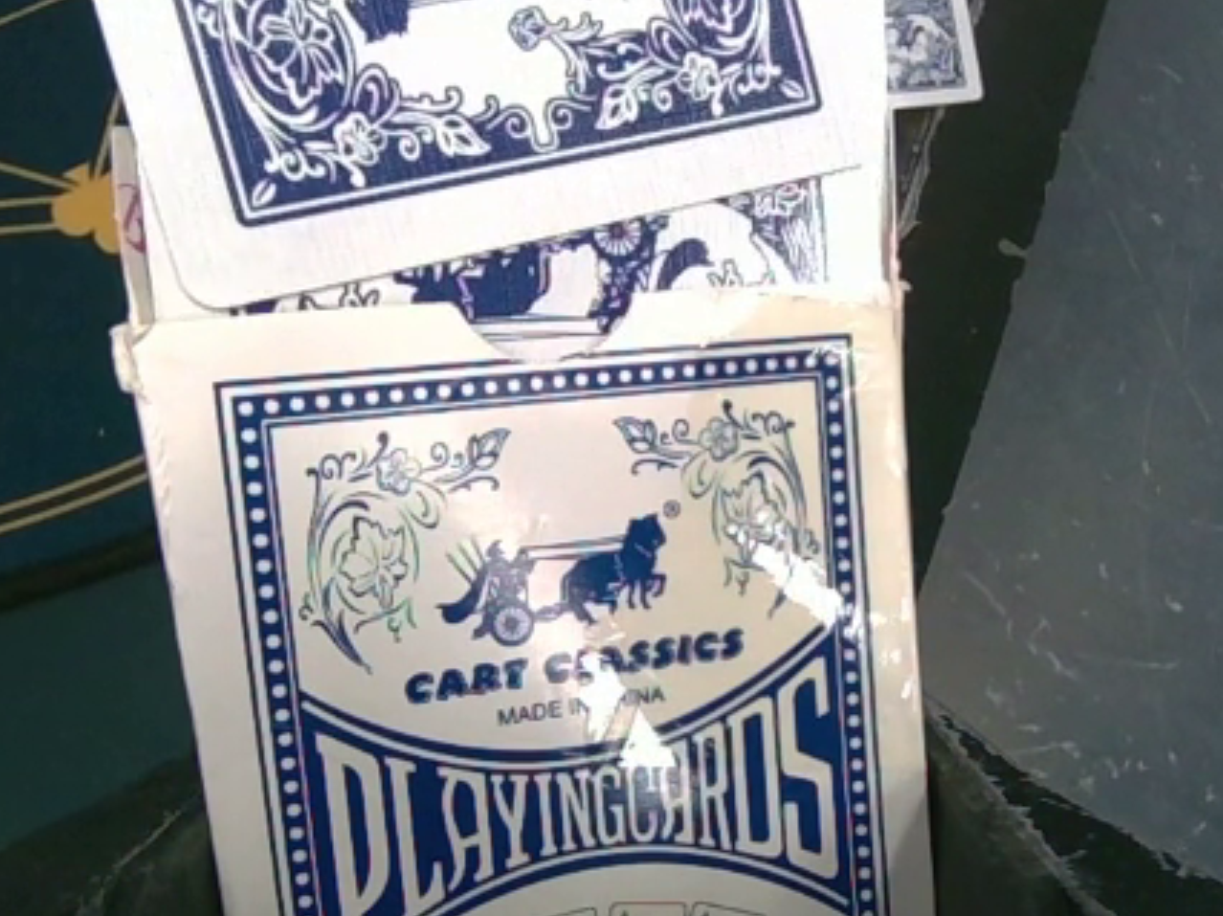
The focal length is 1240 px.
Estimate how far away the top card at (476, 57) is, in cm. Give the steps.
Actual size ≈ 6.4 cm
Edges: (113, 57), (882, 57)
Size in the image = 882 − 113 = 769 px
Depth = focal length × actual size / size in the image = 1240 × 6.4 / 769 = 10.3 cm
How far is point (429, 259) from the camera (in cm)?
10.0
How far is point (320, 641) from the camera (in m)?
0.099
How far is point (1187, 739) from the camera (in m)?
0.447
